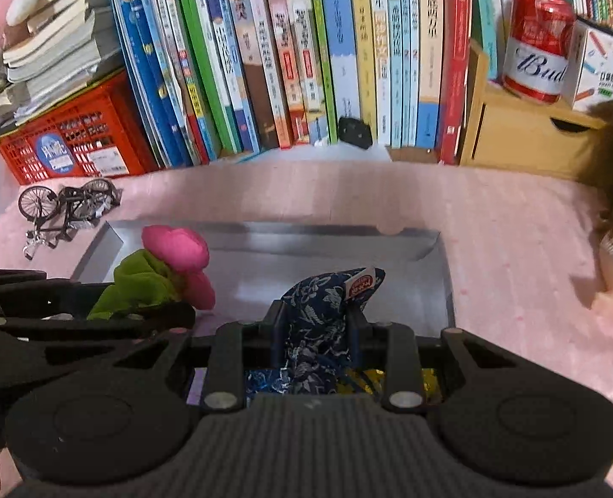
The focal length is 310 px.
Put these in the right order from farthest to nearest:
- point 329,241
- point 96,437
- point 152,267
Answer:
point 329,241 > point 152,267 > point 96,437

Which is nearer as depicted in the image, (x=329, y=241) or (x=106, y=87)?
(x=329, y=241)

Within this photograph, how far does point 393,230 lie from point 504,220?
0.123 metres

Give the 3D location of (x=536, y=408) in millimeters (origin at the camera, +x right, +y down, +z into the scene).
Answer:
(45, 33, 45)

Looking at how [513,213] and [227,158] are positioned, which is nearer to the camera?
[513,213]

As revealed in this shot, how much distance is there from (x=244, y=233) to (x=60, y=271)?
23.8 centimetres

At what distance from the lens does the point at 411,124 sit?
328mm

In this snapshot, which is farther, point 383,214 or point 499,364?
point 383,214

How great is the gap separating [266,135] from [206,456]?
0.363 m

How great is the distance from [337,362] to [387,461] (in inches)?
3.49

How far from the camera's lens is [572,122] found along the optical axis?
22.7 cm

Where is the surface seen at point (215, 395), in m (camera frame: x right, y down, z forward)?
(-0.019, 0.031, 0.060)

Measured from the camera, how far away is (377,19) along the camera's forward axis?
0.243 meters

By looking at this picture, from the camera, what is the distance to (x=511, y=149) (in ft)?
0.903

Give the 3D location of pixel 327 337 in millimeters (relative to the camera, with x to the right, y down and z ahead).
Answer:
(9, 38, 131)

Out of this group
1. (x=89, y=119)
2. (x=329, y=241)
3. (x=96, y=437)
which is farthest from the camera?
(x=89, y=119)

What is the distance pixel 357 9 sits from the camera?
0.243m

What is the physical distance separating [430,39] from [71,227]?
459 millimetres

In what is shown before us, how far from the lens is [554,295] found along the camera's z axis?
19.7 centimetres

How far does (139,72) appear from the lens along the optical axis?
0.276 m

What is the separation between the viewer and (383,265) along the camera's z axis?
9.27 inches

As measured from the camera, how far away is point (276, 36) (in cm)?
26.9

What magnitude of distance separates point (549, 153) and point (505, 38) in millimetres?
134
